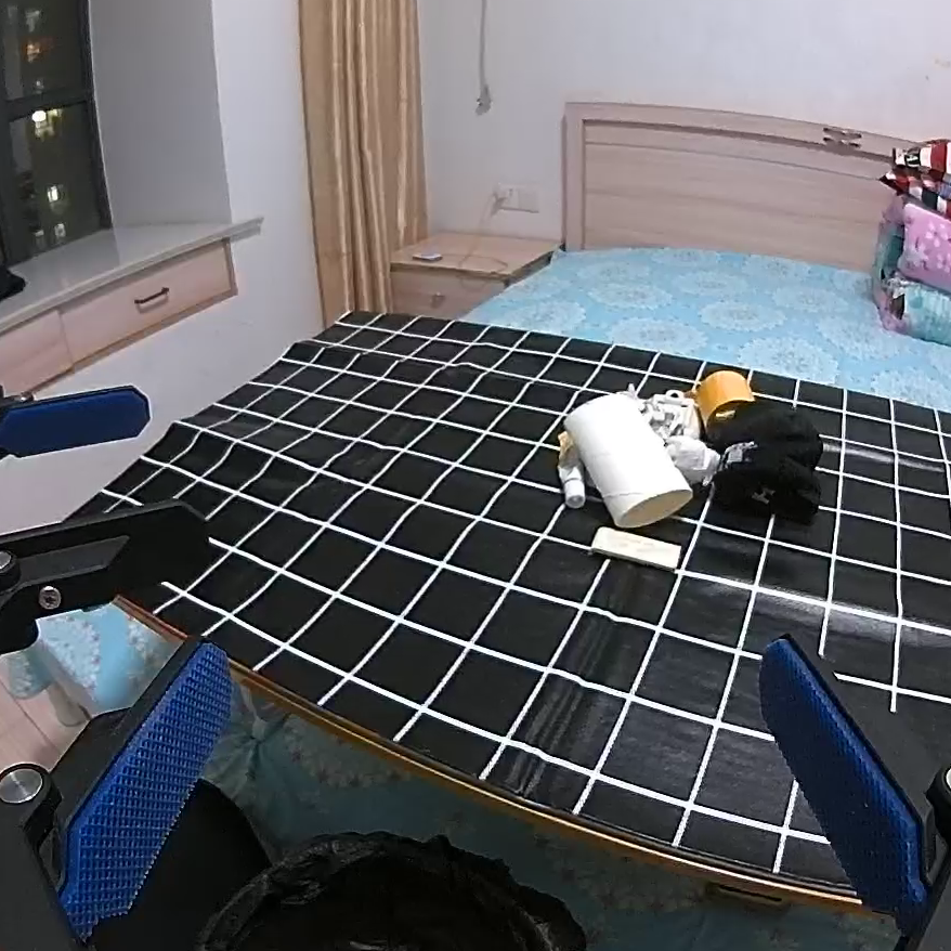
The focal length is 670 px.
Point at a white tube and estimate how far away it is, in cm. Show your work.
Location: (643, 489)
Opposite edges: (591, 479), (660, 441)
Apparent span = √((660 - 591)² + (479 - 441)²) = 79 px
Physical span ≈ 5.5 cm
Distance = focal length · physical span / apparent span = 670 · 5.5 / 79 = 46.6 cm
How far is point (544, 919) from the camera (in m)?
0.329
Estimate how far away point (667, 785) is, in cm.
28.7
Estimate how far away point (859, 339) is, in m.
1.401
